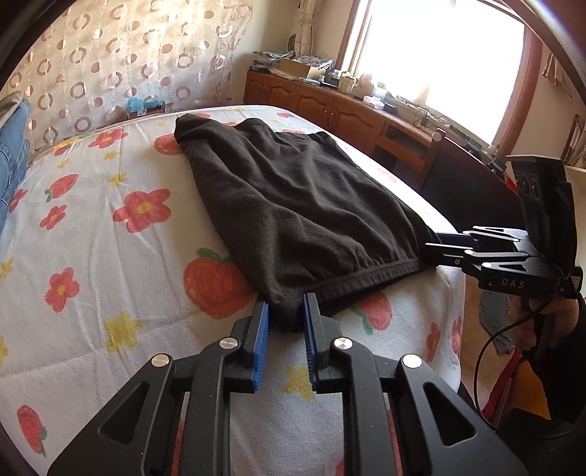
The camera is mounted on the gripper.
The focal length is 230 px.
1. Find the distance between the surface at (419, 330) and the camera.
~14 centimeters
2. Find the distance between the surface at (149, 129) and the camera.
~26 centimeters
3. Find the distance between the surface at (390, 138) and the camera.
~109 centimeters
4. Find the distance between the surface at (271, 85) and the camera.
~154 centimeters
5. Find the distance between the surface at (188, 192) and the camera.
~18 centimeters
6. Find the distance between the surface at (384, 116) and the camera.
~103 centimeters
